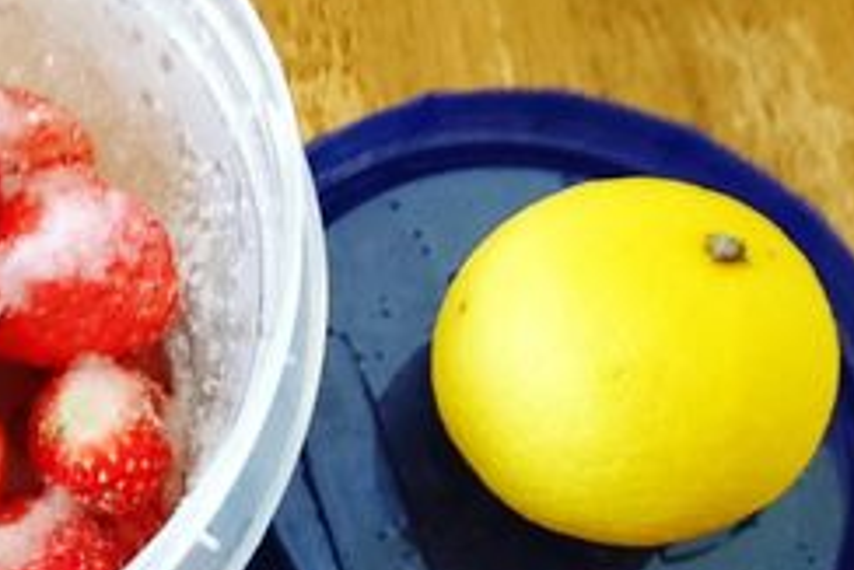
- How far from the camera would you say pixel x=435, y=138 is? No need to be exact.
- I'd estimate 48 centimeters.
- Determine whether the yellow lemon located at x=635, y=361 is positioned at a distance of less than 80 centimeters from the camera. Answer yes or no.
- yes
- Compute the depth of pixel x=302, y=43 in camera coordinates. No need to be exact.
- Looks like 50 centimeters.
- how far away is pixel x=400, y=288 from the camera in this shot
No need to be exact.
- Estimated at 48 centimeters.
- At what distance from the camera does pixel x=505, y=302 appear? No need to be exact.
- Somewhere near 43 centimeters.
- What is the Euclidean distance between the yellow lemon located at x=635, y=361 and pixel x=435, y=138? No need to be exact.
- Best guess: 8 centimeters.
